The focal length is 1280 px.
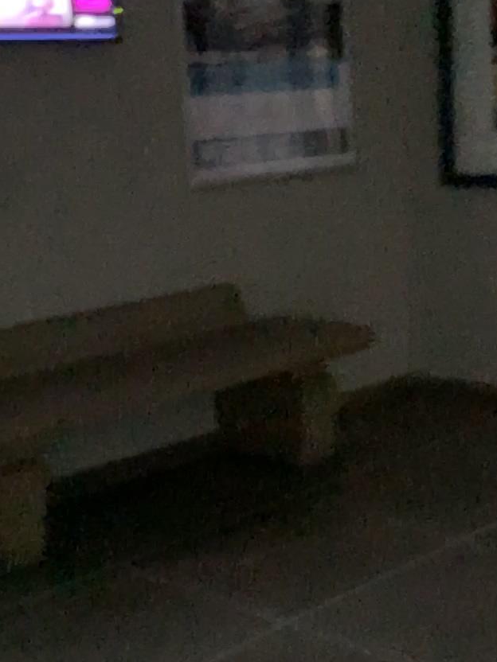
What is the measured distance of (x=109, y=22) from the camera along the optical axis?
13.9 feet

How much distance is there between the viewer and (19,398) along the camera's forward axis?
378 centimetres

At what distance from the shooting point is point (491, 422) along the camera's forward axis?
4747 millimetres

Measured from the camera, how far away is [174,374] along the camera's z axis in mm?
4013

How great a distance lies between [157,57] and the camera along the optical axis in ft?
14.6

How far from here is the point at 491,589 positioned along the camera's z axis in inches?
129

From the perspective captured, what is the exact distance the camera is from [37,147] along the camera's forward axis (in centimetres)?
414

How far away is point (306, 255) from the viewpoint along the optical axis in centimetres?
498
